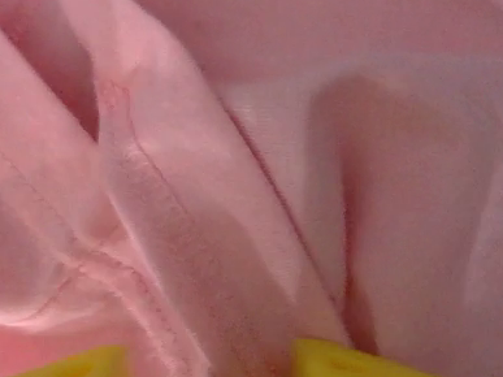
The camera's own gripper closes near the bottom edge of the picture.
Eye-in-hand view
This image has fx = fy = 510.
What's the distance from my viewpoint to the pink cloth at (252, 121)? 4 in
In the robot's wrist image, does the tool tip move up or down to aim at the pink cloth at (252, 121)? up
